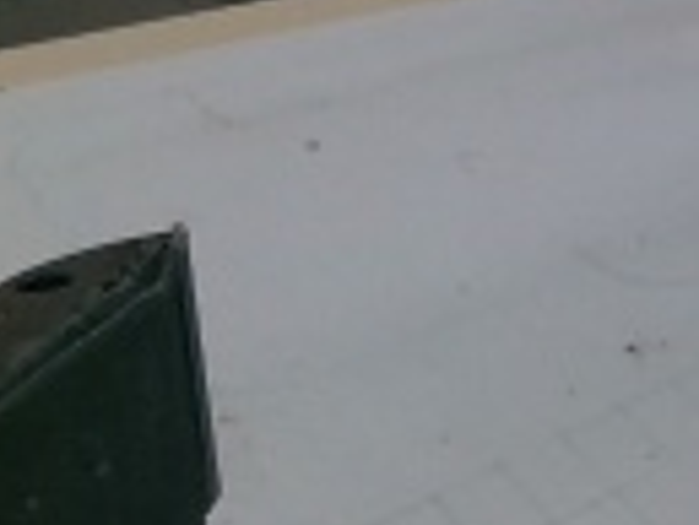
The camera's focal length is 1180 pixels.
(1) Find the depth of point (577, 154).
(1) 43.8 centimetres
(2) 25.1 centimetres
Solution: (1)
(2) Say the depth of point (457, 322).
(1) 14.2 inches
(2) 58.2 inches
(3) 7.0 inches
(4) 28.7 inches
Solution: (1)
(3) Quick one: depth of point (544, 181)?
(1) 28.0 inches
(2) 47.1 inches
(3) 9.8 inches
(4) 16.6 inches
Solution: (4)
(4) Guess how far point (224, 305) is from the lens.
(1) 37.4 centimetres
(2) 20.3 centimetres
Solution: (1)
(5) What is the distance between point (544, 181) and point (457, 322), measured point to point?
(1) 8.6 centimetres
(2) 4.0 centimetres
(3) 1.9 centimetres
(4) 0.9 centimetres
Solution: (1)
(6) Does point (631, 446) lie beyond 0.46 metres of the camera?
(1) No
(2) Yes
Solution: (1)
